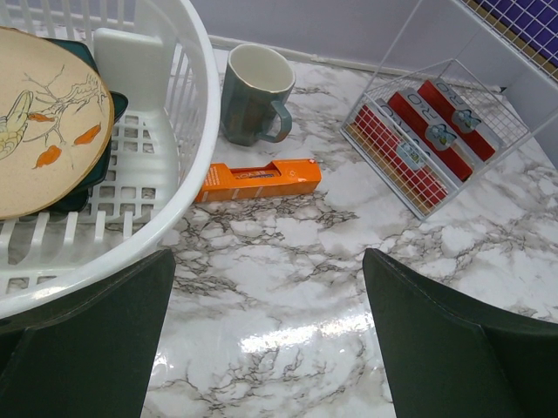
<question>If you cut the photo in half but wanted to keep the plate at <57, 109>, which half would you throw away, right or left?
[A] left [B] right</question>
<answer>[B] right</answer>
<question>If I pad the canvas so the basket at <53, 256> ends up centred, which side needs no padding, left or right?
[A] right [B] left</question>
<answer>[A] right</answer>
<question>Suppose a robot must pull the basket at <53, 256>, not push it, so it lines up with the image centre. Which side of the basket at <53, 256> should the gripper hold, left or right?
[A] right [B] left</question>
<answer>[A] right</answer>
